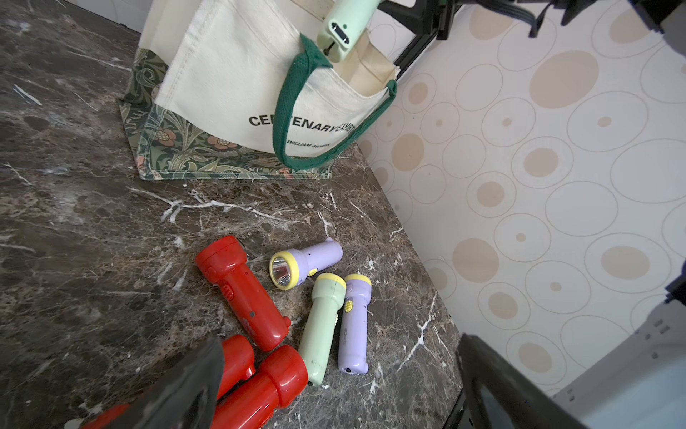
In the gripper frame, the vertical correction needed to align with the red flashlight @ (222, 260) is 62 mm down.
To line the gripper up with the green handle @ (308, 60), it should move 25 mm left and 105 mm up.
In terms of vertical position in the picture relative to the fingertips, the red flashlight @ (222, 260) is further up.
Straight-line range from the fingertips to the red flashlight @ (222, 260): 193 mm.
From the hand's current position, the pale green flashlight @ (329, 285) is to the left.
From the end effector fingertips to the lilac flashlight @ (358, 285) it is 269 mm.
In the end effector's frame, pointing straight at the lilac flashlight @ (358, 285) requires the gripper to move down.
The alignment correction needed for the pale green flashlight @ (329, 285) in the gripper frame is 13 mm left and 136 mm down.
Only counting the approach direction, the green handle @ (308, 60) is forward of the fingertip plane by 167 mm.
